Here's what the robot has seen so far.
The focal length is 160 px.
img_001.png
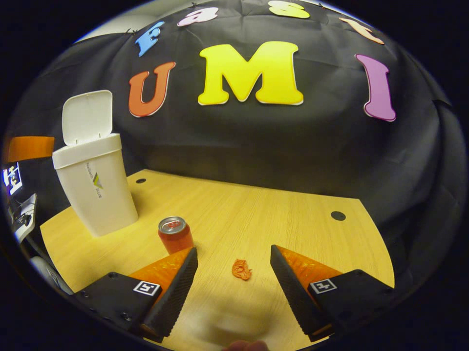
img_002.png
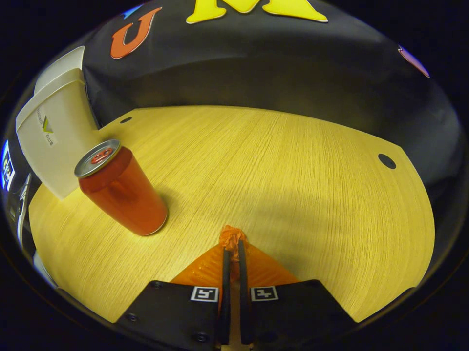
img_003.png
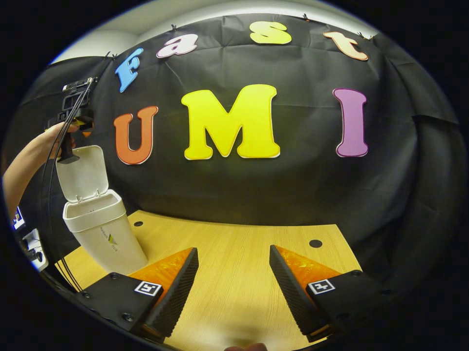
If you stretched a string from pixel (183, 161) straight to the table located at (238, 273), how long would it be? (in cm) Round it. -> 51 centimeters.
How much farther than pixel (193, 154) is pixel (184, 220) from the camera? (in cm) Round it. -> 15 centimeters.
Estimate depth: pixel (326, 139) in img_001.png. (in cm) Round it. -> 42 centimeters.
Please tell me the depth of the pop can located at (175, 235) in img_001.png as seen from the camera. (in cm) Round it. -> 24 centimeters.
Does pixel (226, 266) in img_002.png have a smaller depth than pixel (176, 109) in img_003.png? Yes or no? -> Yes.
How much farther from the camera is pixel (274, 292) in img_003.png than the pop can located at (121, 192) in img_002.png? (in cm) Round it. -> 21 centimeters.
